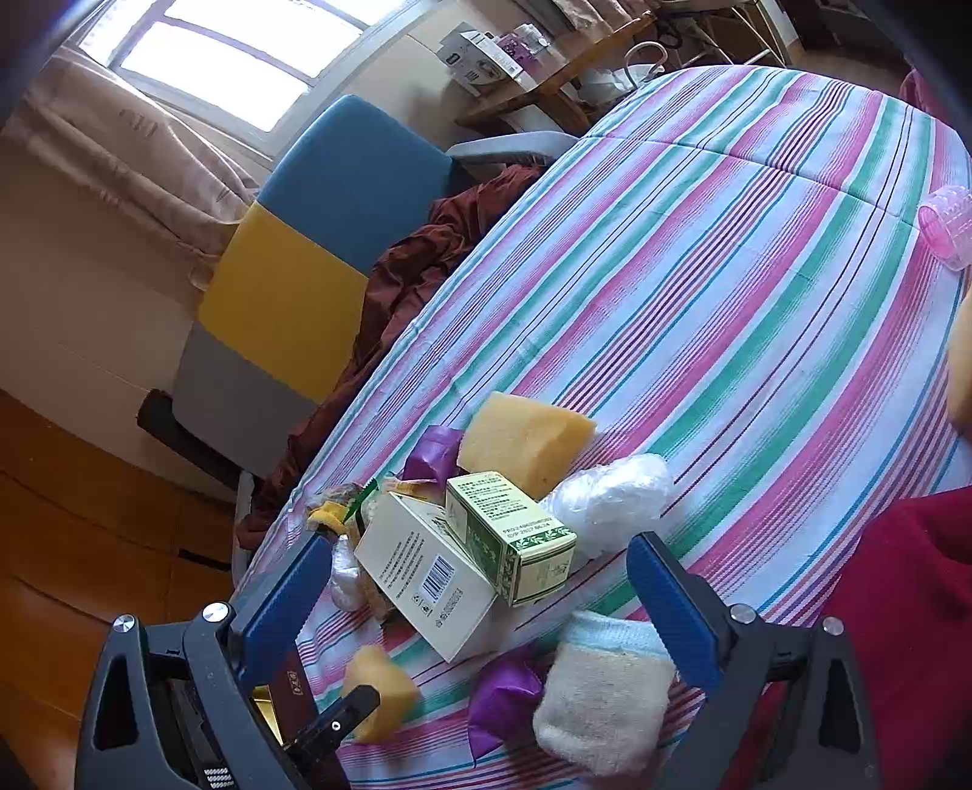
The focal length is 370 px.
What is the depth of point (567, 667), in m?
0.139
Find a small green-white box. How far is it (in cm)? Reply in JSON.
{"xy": [517, 544], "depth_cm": 14.5}
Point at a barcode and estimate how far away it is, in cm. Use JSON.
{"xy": [440, 574], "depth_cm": 17.6}
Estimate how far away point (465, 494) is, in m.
0.176
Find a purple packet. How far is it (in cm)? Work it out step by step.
Pixel: (433, 456)
Opposite edges: (427, 479), (441, 426)
Apparent size = sqrt((441 - 427)**2 + (479 - 426)**2) = 55 px
True size ~ 4.0 cm
Distance = focal length * true size / apparent size = 370 * 4.0 / 55 = 26.9 cm
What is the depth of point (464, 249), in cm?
55.9
